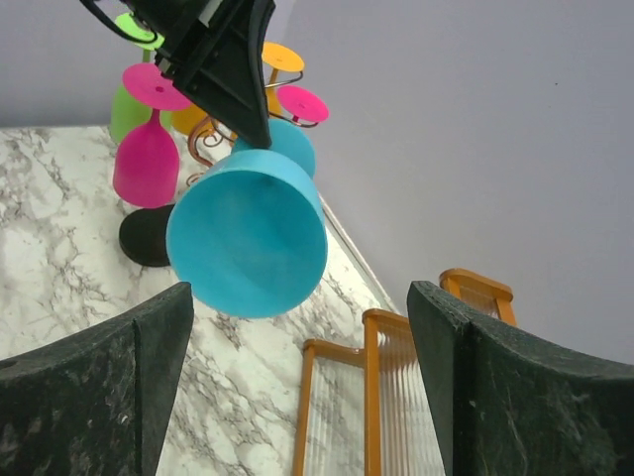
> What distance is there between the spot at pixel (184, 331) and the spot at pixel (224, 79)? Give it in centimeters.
Estimated: 22.2 cm.
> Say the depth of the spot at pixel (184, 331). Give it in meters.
0.138 m from the camera.
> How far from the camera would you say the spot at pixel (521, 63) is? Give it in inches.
22.6 in.
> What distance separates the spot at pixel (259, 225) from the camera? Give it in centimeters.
I'd say 21.9 cm.
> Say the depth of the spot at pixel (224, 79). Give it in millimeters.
It's roughly 296 mm from the lens.
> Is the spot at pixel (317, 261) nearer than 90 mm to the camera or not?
No
